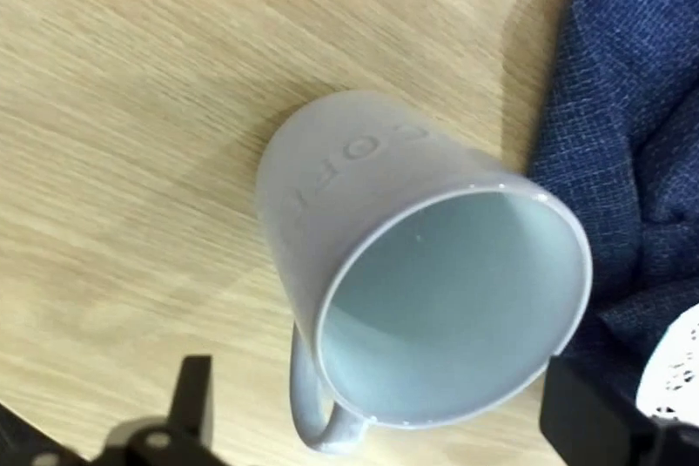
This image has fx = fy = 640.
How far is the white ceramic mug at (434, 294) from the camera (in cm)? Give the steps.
Physical size: about 12.4 cm
Opposite edges: (401, 102), (456, 420)
Size in the image = sqrt((456 - 401)^2 + (420 - 102)^2) = 323 px
Depth = focal length * physical size / size in the image = 640 * 12.4 / 323 = 24.6 cm
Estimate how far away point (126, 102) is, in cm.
27.3
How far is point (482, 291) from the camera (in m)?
0.23
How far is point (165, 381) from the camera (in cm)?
36.0
